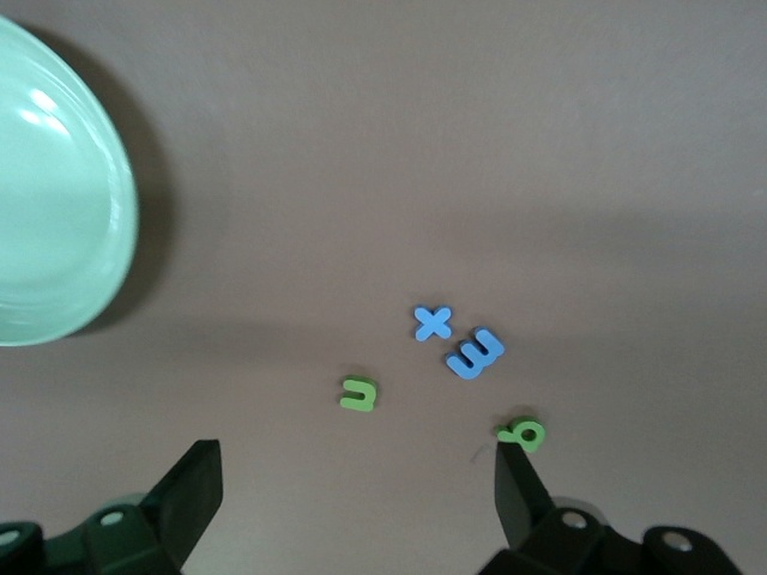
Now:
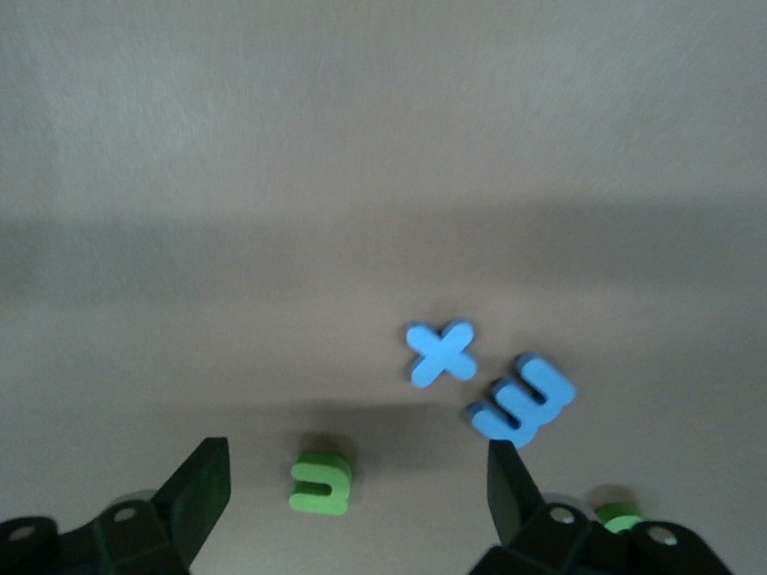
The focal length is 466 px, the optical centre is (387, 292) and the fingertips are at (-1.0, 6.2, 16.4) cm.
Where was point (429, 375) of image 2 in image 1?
[425, 335]
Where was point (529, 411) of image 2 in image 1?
[478, 358]
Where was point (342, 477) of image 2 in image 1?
[371, 389]
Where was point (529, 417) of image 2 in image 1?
[478, 361]
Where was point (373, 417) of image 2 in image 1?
[391, 356]
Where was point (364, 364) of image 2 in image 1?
[389, 326]
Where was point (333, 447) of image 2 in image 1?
[367, 372]
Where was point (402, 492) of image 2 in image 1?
[404, 402]
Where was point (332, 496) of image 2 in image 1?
[365, 400]
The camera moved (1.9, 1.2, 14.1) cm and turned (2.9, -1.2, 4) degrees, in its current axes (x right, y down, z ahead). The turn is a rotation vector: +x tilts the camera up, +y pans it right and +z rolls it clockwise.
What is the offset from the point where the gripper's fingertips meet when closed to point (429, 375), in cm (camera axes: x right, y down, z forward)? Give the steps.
In image 1: (425, 335)
Lens distortion: small
Without the rotation = (425, 335) rotated by (-2.9, 1.2, -4) degrees = (439, 356)
Disparity in y = 356 - 375 = -19 px
Pixels from centre = 356 - 292 = 64 px
Depth = (focal length * move down - pixels from centre * move ahead) / disparity = (466 * 1.2 - 64 * 14.1) / (-19) = (559.2 - 902.4) / (-19) = -343.2 / (-19) = 18.1 cm
Right of the camera = (x - centre x) * depth / focal length = (429 - 387) * 18.1 / 466 = 1.6 cm
Down from the camera = (y - centre y) * depth / focal length = (375 - 292) * 18.1 / 466 = 3.2 cm
Offset = (right, down, depth) - fingertips = (1.6, 3.2, 18.1) - (-1.0, 6.2, 16.4) = (2.6, -3.0, 1.7) cm
Between the fingers? no
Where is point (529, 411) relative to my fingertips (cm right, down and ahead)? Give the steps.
In image 1: (478, 358)
Lens distortion: small
Without the rotation = (478, 358) rotated by (-2.9, 1.2, -4) degrees = (494, 376)
Disparity in x = 494 - 529 = -35 px
Pixels from centre = 494 - 387 = 107 px
Depth = (focal length * move right - pixels from centre * move ahead) / disparity = (466 * 1.9 - 107 * 14.1) / (-35) = (885.4 - 1508.7) / (-35) = -623.3 / (-35) = 17.8 cm
Right of the camera = (x - centre x) * depth / focal length = (529 - 387) * 17.8 / 466 = 5.4 cm
Down from the camera = (y - centre y) * depth / focal length = (411 - 292) * 17.8 / 466 = 4.5 cm
Offset = (right, down, depth) - fingertips = (5.4, 4.5, 17.8) - (-1.0, 6.2, 16.4) = (6.4, -1.7, 1.4) cm
Between the fingers? no
